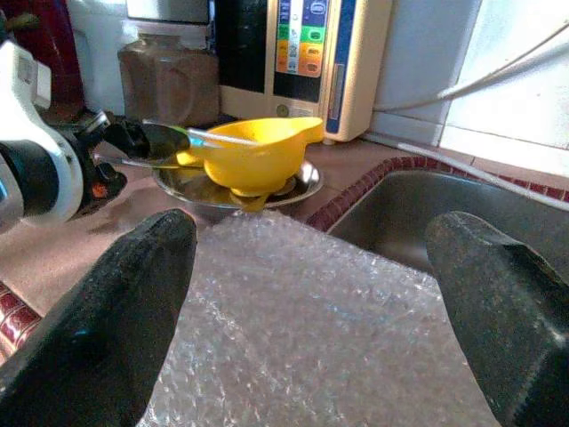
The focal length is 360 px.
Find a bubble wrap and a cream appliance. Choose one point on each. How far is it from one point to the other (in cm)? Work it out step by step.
Bubble wrap: pixel (305, 329), depth ~ 17.8 cm
Cream appliance: pixel (297, 57), depth ~ 46.2 cm
Offset in the image plane ~ 25.2 cm
Depth offset = 46.2 - 17.8 = 28.4 cm
Distance = sqrt(offset in the image plane**2 + depth offset**2) = sqrt(25.2**2 + 28.4**2) = 38.0 cm
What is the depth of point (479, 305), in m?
0.078
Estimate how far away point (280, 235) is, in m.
0.234
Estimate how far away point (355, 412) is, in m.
0.146
